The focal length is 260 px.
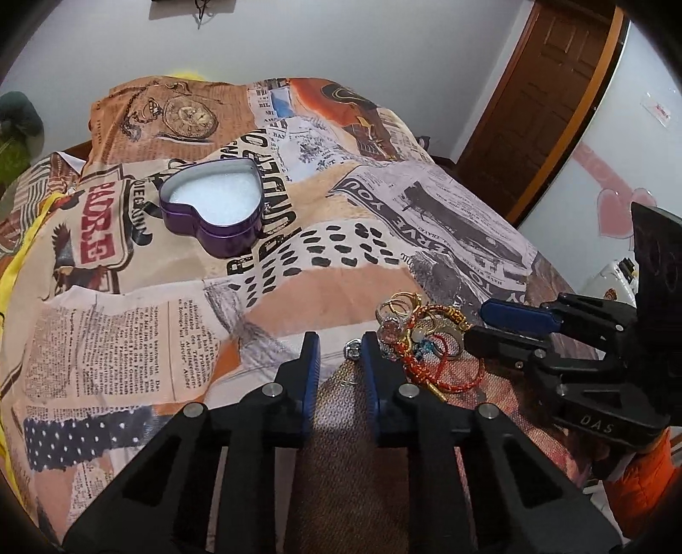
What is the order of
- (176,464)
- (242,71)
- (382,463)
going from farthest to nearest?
(242,71), (382,463), (176,464)

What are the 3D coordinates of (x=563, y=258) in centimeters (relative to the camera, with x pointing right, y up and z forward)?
(97.7, 6.9, 84.5)

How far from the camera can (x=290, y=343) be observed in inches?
4.88

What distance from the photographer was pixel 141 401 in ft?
0.34

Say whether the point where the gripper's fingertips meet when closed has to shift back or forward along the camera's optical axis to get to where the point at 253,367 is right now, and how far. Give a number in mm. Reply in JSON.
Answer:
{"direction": "back", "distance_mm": 18}

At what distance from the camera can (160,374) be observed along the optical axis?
0.396 feet

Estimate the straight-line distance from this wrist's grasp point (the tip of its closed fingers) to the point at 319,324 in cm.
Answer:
1.5

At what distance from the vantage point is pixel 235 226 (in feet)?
0.61

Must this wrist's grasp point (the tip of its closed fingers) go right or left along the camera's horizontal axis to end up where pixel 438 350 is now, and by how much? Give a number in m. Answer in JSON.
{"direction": "right", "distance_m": 0.055}

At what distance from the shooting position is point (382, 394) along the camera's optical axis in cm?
7.8

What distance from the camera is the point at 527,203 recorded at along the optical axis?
948 millimetres

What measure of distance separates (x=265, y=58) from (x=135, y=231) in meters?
1.26

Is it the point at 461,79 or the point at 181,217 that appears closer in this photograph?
the point at 181,217

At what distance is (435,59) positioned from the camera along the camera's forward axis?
3.835 feet

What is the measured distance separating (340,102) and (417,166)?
366mm

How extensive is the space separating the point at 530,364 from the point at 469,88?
2135mm

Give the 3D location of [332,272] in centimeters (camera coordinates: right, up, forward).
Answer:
(-0.5, 0.2, 16.1)

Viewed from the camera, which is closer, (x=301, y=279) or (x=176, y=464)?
(x=176, y=464)

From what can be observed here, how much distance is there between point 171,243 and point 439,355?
22.3 cm

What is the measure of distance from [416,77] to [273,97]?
1238 mm

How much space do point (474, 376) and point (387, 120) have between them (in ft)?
2.12

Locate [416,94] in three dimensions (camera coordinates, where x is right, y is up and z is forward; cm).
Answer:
(49.4, 119.0, 138.5)

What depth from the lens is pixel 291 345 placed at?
0.405 ft

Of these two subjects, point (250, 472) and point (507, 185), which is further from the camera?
point (507, 185)

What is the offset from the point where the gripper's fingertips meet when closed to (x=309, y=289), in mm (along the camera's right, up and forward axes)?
(-18, 26, 18)

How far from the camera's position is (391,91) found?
132.0 cm

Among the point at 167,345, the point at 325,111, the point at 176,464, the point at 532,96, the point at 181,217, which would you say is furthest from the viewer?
the point at 532,96
